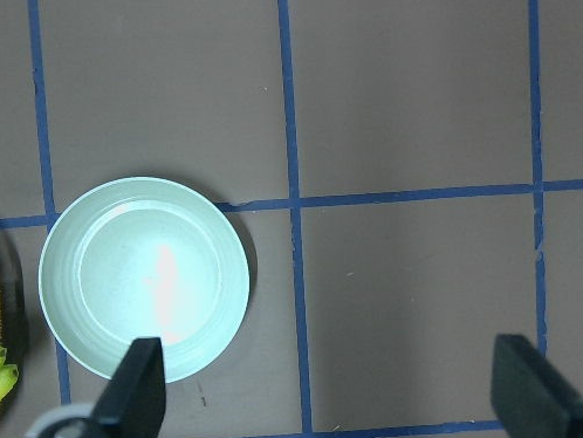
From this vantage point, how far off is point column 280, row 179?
about 533 millimeters
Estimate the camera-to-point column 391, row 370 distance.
about 547 millimeters
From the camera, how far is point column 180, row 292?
about 532 millimeters
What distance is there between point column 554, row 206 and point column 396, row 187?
about 157 millimeters
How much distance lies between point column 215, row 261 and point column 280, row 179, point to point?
about 101 millimeters
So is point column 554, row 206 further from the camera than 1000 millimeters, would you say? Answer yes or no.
no
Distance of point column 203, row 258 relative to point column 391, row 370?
about 218 millimeters
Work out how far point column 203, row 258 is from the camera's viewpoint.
about 530 millimeters
